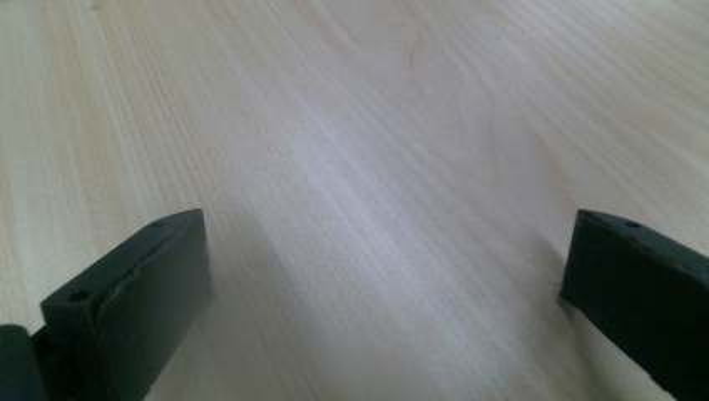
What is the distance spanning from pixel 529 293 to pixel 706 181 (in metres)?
0.070

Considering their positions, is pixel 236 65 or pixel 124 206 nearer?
pixel 124 206

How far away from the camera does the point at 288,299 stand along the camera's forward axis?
3.78 inches

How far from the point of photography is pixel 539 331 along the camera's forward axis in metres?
0.092

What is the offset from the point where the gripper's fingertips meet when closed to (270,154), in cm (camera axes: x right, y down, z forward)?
(-3.6, -2.1, 0.4)

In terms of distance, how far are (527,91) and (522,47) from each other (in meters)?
0.022

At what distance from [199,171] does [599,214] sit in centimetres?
10.8

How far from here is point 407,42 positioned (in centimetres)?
13.9

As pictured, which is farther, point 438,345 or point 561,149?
point 561,149

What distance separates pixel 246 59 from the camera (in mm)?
136

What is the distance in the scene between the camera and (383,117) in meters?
0.123

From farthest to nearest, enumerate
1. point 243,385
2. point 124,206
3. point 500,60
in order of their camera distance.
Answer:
point 500,60
point 124,206
point 243,385

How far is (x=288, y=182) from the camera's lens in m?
0.112

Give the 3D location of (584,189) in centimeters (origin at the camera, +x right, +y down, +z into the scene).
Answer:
(7.0, -0.3, 11.0)

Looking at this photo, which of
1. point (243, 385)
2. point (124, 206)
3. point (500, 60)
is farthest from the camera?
point (500, 60)

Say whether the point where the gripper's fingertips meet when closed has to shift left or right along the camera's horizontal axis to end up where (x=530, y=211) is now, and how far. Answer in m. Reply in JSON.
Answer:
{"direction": "right", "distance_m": 0.043}

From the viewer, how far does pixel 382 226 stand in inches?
4.14

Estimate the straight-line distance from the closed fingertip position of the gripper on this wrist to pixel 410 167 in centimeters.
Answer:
1.9

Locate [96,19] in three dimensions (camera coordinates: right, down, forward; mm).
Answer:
(-105, -74, 147)

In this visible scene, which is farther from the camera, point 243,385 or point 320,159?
point 320,159

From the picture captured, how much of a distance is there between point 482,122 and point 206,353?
107 mm

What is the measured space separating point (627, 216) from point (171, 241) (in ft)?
0.396

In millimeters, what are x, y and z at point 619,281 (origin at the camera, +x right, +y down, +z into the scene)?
(51, 16, 70)

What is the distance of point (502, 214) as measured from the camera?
10.6 centimetres

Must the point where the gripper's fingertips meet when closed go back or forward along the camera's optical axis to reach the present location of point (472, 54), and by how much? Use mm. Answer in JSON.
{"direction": "forward", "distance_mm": 24}

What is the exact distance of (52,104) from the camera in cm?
12.7

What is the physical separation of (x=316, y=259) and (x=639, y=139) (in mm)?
111
